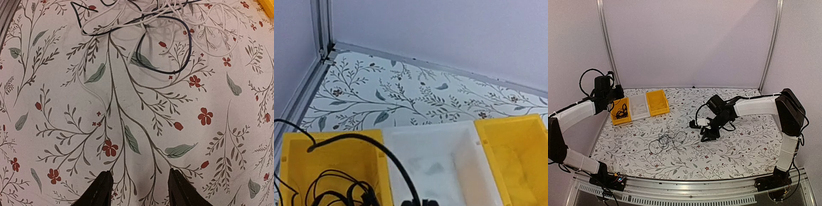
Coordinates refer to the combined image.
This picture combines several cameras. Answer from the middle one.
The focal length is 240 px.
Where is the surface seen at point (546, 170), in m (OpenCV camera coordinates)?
(0.200, 0.104, 0.313)

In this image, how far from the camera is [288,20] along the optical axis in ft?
1.16

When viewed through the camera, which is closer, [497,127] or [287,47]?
[497,127]

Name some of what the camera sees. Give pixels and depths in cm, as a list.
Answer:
- white bin [436,160]: 35.4 cm

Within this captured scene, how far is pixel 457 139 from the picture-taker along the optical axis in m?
0.33

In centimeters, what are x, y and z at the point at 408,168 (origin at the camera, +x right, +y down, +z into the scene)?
(-0.4, 9.3, 34.1)

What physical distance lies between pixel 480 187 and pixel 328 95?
0.919 feet

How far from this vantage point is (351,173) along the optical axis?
32.1 cm

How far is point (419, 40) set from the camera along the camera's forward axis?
0.47m

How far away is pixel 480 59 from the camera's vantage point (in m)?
0.48

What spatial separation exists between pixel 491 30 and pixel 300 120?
37.5 centimetres

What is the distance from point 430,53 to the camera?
491mm

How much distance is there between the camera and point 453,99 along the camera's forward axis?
437 millimetres

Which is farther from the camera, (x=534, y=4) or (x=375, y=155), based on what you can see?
(x=534, y=4)

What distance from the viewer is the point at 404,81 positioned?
446 millimetres

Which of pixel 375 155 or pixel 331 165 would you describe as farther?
pixel 331 165

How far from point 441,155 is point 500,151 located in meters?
0.10

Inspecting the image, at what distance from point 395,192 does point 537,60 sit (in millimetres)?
393
